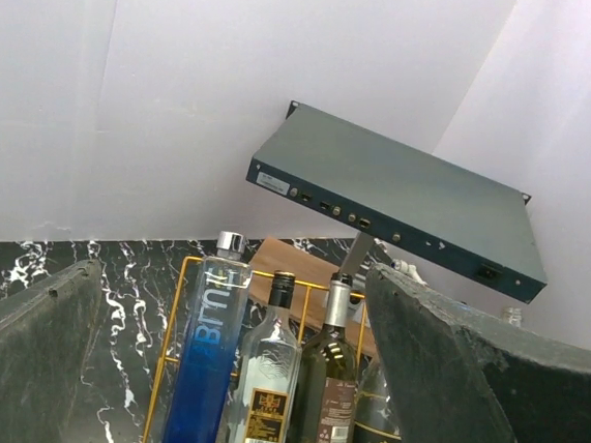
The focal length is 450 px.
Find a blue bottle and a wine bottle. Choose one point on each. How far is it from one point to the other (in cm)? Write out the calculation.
Blue bottle: at (219, 296), depth ≈ 52.8 cm
Wine bottle: at (318, 437), depth ≈ 52.3 cm
Offset in the image plane ≈ 20.2 cm
Depth offset = 52.8 − 52.3 = 0.5 cm
Straight-line distance = √(offset in the image plane² + depth offset²) = √(20.2² + 0.5²) = 20.2 cm
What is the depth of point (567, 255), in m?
0.793
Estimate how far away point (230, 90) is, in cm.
82.2
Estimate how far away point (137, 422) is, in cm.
59.8
